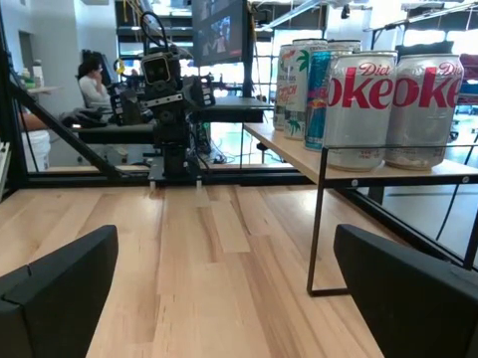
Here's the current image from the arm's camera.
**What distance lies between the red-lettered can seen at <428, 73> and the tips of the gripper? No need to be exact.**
36 centimeters in a straight line.

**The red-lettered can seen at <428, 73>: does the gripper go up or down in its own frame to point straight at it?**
Go up.

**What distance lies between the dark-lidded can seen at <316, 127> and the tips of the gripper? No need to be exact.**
40 centimeters in a straight line.

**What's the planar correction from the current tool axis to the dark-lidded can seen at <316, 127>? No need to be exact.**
Go 16 centimeters right and 4 centimeters down.

